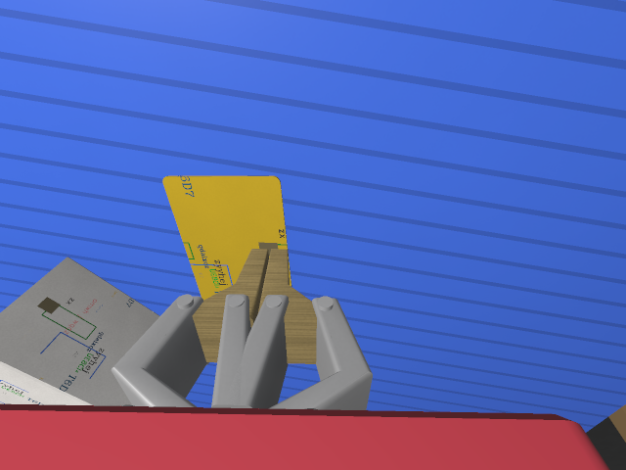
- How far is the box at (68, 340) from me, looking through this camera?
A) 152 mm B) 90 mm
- A)
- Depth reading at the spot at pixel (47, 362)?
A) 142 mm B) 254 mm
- A)
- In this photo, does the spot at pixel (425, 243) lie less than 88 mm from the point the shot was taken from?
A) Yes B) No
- B)
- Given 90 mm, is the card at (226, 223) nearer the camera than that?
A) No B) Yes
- A)
